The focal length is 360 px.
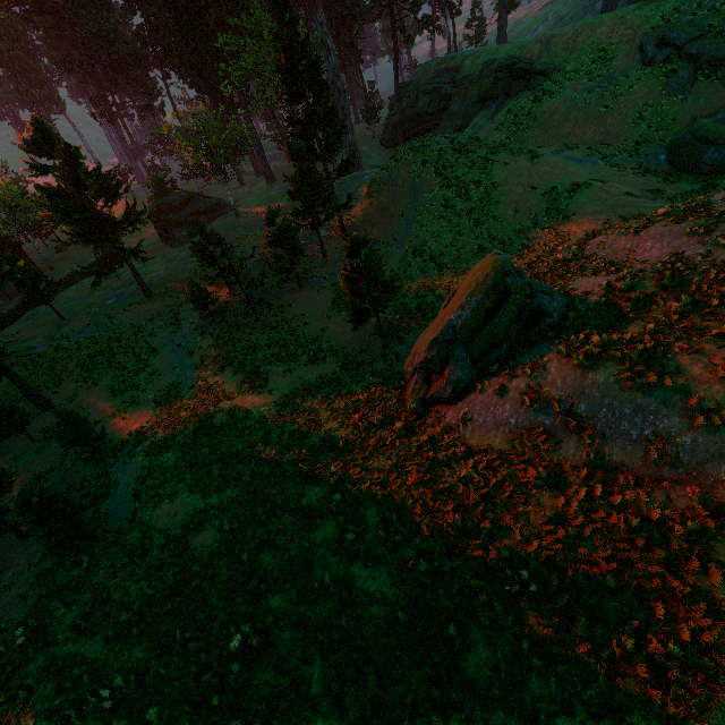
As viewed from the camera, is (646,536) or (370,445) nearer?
(646,536)

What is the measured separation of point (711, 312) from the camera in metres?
9.66

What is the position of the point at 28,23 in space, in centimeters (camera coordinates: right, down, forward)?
(-5930, -6031, 6444)

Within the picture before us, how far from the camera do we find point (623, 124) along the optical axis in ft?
81.0

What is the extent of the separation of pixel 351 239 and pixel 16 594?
63.3 feet

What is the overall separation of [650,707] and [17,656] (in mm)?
16685

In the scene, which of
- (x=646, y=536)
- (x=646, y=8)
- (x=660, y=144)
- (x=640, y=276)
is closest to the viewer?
(x=646, y=536)

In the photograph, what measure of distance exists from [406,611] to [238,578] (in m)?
5.08

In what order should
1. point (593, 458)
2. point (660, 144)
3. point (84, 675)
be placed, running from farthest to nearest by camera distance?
point (660, 144) → point (84, 675) → point (593, 458)

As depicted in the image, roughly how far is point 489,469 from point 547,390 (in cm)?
273

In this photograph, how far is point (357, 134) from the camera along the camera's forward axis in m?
61.9

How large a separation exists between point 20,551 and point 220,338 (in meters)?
14.6

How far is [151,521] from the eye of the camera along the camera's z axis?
13.6m

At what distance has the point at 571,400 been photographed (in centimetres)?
956

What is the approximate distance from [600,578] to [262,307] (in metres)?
24.6

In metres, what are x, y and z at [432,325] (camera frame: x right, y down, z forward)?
(2.73, -1.44, 14.20)

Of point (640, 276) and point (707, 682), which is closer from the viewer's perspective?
point (707, 682)

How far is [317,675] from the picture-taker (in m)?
7.88

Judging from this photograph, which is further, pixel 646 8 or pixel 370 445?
pixel 646 8

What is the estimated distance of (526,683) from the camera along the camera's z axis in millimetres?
6316

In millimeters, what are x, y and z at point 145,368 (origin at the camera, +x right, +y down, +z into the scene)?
(-15831, 455, 26453)

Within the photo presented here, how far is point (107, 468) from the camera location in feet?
59.5

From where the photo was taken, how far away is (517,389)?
35.4 ft
